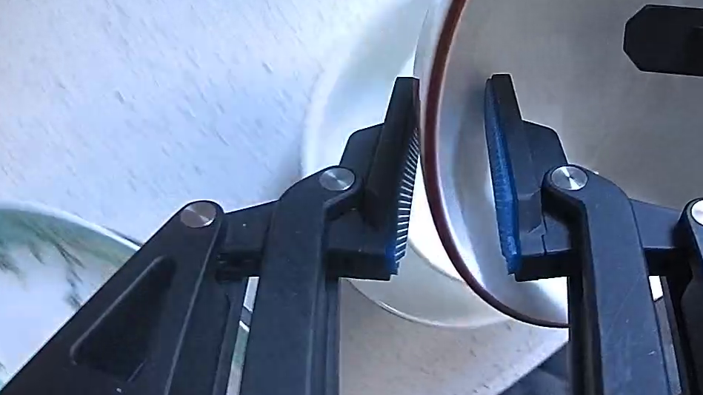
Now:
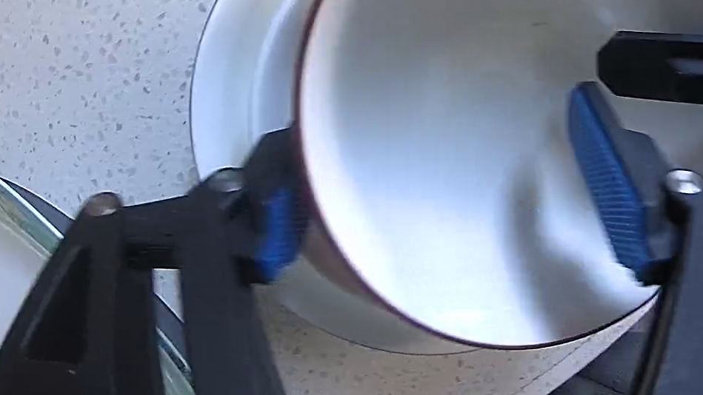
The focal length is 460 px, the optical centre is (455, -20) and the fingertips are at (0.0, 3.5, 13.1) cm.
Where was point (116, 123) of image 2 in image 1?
[197, 169]
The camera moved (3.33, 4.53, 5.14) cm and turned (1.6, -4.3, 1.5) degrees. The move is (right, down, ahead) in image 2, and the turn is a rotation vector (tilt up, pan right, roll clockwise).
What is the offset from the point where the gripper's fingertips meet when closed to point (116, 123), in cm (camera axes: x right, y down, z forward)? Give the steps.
Same point in image 1: (197, 169)
Lens distortion: too large to triangulate
Depth ≈ 15.9 cm
Right of the camera ≈ -15.4 cm
Down from the camera ≈ 6.5 cm
From the fingertips = (right, down, depth) - fingertips = (-15.4, 6.5, 15.9) - (0.0, 3.5, 13.1) = (-15.4, 3.0, 2.8) cm
Between the fingers? no
